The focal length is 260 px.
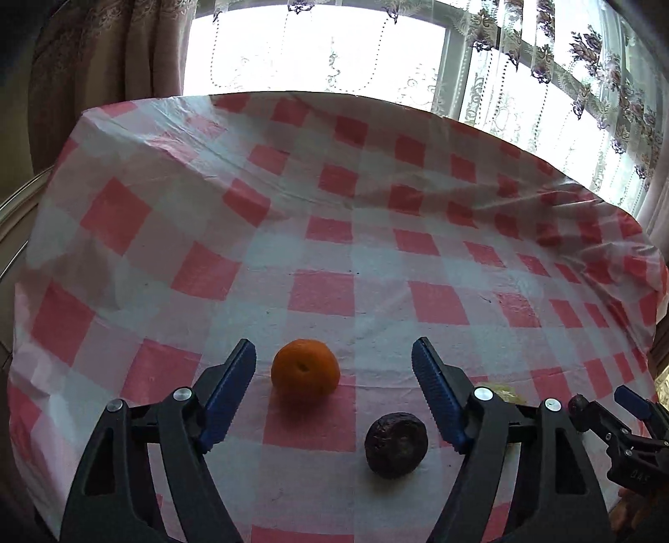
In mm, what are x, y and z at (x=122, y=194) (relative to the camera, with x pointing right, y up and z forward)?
(-196, 77, 168)

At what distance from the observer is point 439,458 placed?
0.418 feet

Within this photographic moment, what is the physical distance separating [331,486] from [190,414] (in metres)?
0.103

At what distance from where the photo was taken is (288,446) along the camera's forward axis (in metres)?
0.129

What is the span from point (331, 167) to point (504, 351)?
0.348 meters

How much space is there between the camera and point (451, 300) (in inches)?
9.68

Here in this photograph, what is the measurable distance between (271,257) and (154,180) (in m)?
0.150

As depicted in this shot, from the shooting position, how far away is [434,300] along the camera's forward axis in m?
0.244

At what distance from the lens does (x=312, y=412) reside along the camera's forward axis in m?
0.149

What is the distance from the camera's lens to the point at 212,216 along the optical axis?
0.246 m

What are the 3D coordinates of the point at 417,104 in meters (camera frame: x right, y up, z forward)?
(0.200, 0.426, 0.508)

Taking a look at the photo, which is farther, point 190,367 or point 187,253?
point 187,253

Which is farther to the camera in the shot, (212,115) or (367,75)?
(367,75)

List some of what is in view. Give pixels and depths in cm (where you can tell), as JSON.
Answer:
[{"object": "curtained window", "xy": [318, 50]}, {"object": "yellow-green fruit", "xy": [507, 393], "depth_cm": 13.9}, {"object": "orange", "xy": [304, 372], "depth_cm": 13.8}, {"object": "dark wrinkled fruit", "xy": [396, 444], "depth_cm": 11.4}, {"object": "worktop", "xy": [176, 125], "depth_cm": 23.9}]

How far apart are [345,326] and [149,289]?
0.179 meters

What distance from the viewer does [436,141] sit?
1.364 feet

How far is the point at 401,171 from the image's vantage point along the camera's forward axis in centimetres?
40.6

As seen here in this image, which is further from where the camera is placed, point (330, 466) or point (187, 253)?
point (187, 253)
